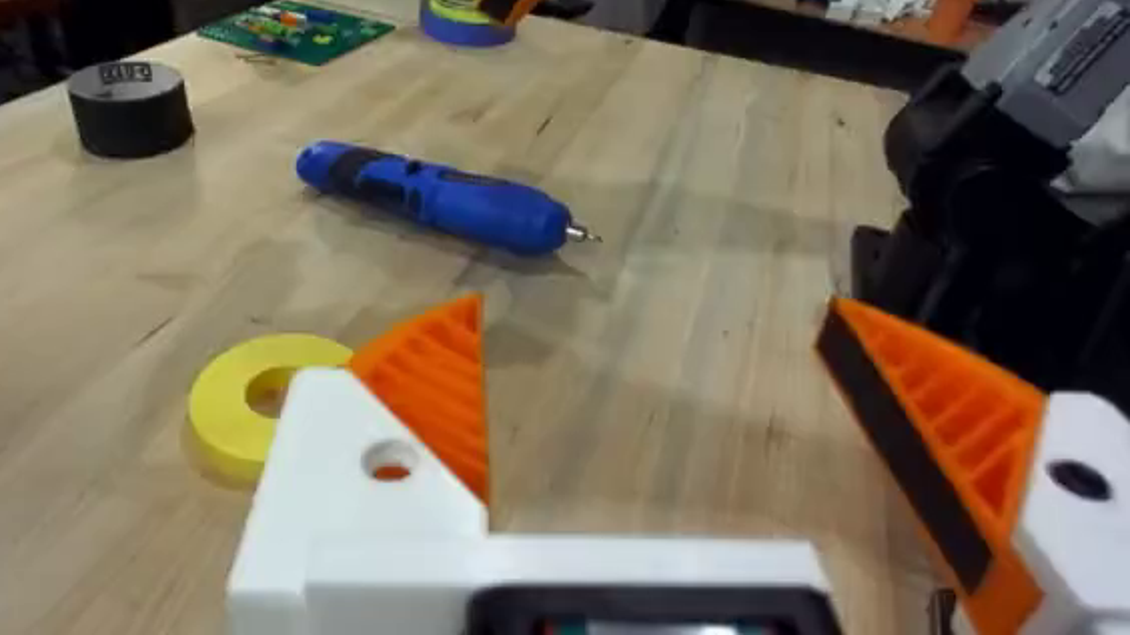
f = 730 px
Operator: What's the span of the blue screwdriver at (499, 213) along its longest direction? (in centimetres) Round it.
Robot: 23 centimetres
